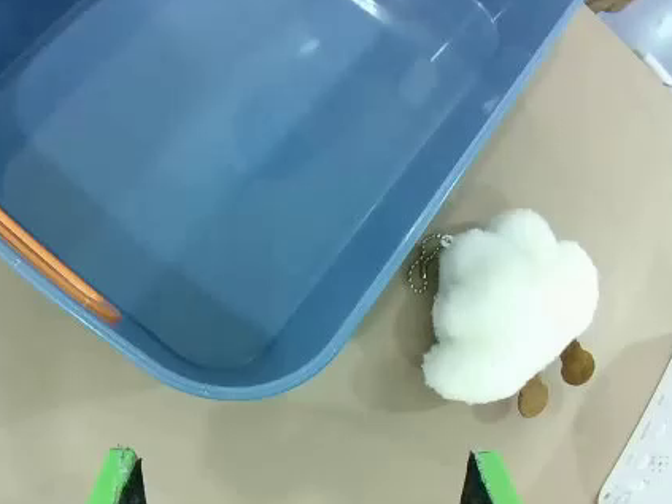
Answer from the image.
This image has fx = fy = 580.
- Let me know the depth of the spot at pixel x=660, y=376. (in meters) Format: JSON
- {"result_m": 0.311}
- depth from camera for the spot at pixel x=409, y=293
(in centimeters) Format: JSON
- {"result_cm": 27.9}
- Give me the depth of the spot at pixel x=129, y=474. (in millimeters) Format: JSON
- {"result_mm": 114}
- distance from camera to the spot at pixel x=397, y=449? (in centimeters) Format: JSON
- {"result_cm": 26.2}
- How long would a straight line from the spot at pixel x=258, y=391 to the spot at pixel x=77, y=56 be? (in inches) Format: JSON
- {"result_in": 7.9}
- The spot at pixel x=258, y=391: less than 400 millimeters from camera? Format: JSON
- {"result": true}
